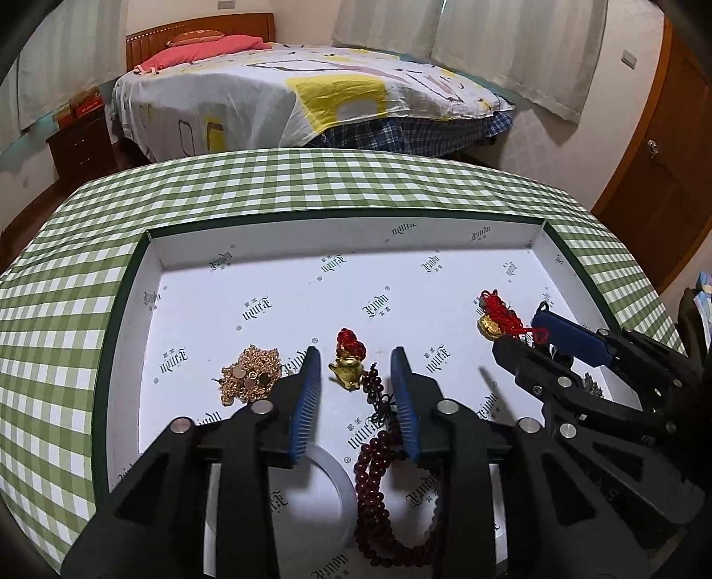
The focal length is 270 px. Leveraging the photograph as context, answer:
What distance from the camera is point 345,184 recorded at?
28.0 cm

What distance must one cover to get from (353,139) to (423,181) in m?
0.201

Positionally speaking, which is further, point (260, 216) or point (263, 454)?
point (260, 216)

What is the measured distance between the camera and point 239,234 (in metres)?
0.159

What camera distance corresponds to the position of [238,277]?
16.4 cm

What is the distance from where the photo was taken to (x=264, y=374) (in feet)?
0.411

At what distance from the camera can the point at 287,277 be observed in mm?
170

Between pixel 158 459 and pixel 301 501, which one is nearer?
pixel 158 459

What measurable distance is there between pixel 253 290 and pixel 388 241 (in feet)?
0.319

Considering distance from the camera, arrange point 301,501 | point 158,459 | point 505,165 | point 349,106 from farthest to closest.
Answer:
1. point 505,165
2. point 349,106
3. point 301,501
4. point 158,459

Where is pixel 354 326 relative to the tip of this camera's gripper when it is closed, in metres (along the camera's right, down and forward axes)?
(-0.001, -0.013, 0.024)

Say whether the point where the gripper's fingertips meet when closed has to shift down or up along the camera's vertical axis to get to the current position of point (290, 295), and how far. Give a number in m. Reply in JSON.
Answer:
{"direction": "up", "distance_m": 0.030}

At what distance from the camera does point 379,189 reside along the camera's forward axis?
0.918 ft

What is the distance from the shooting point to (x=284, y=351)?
140mm

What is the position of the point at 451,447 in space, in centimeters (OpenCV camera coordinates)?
(2.5, 4.3, 6.1)

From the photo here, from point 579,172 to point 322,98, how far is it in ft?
5.059

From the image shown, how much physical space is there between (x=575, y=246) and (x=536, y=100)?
1.363 m

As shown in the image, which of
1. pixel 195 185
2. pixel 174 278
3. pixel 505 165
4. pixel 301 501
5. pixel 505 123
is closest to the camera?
pixel 301 501

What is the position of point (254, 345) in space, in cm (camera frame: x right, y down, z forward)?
(-5.5, 3.1, 13.8)

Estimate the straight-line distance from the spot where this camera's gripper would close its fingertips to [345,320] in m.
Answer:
0.031

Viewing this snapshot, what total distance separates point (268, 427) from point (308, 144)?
14.91 inches

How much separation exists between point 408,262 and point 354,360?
9.3cm

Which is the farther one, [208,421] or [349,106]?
[349,106]

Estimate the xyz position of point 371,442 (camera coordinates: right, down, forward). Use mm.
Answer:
(7, 68, 107)

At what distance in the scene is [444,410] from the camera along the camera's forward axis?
7.4cm

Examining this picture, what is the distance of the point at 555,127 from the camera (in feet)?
3.318

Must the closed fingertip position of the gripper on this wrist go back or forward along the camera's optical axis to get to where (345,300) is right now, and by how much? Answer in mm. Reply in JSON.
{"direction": "forward", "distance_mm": 34}
